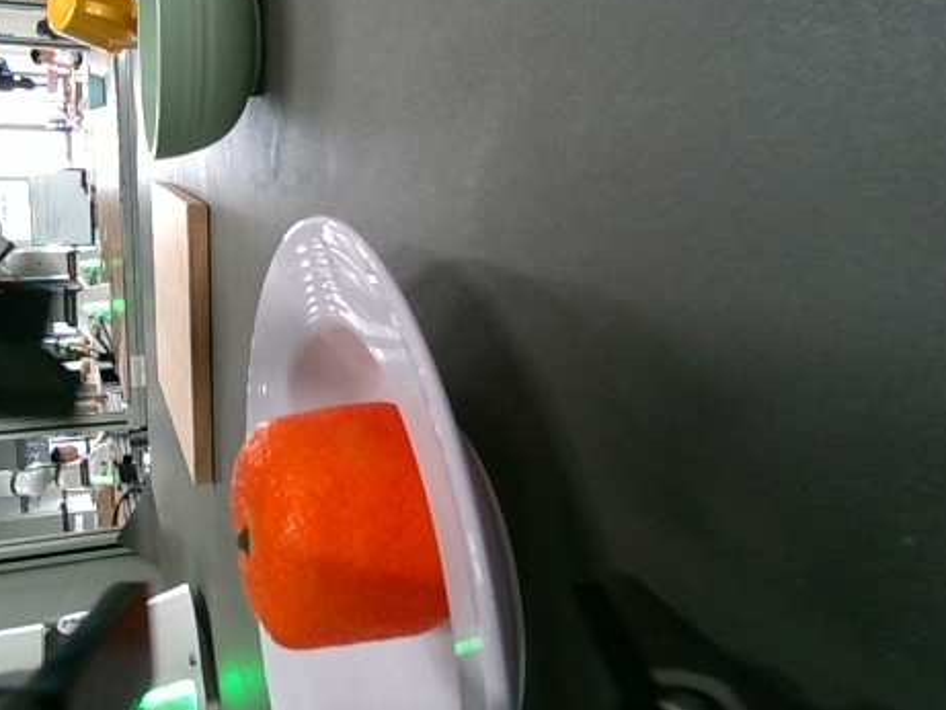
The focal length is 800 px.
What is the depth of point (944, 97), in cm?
9.5
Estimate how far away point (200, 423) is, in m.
0.659
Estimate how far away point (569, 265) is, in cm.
16.8
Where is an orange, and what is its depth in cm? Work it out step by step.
Location: (339, 524)
Edge pixels: (315, 412), (355, 642)
Size in pixels = √((355 − 315)² + (642 − 412)²) = 233 px
True size ≈ 5.5 cm
Distance from the camera = focal length × true size / size in pixels = 800 × 5.5 / 233 = 18.9 cm
